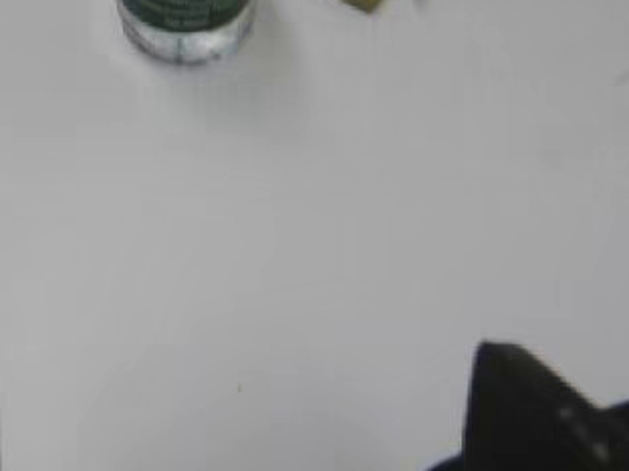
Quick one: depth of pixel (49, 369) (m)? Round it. 0.35
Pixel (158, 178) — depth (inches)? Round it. 15
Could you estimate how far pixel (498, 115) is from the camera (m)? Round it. 0.42
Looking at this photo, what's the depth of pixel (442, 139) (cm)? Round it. 41
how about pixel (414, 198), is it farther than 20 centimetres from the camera Yep.
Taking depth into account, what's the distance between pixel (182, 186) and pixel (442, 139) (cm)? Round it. 11
